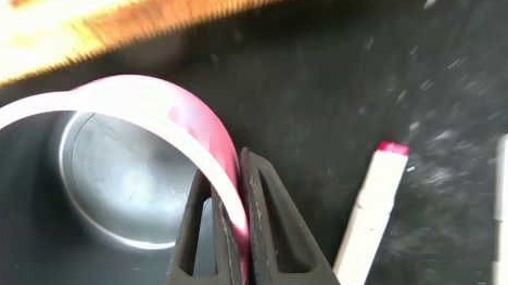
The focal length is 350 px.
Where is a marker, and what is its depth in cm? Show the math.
Location: (369, 217)
Edges: (351, 214), (384, 226)
Size in pixels = sqrt((384 - 351)**2 + (226 - 214)**2) = 35 px
True size ~ 1.8 cm
Depth = focal length * true size / size in pixels = 350 * 1.8 / 35 = 18.0 cm
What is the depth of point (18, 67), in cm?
18.4
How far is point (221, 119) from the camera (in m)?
0.20
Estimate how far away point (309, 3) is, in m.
0.18
